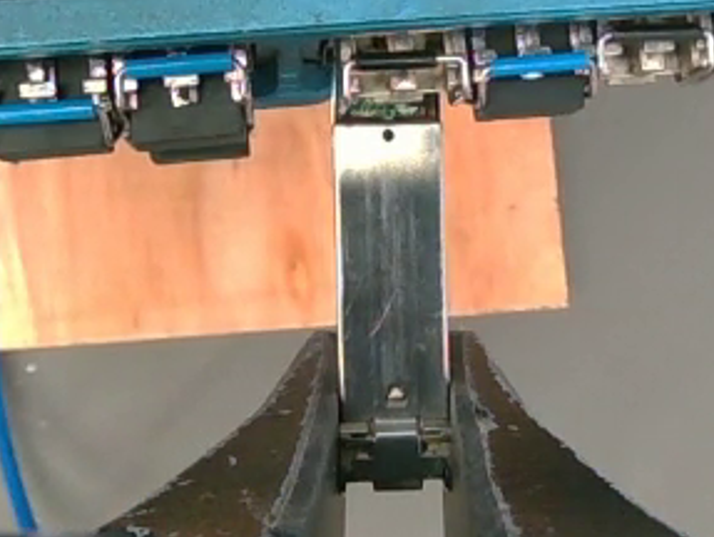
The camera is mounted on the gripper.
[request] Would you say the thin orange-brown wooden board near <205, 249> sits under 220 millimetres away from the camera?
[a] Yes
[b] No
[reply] b
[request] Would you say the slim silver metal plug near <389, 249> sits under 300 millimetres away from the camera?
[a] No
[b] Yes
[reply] b
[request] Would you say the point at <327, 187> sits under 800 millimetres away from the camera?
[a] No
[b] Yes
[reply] b
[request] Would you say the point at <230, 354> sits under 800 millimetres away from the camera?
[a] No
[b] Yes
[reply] b
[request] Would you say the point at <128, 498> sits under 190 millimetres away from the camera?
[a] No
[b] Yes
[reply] a
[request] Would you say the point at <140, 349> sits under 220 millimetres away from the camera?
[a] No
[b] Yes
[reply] a
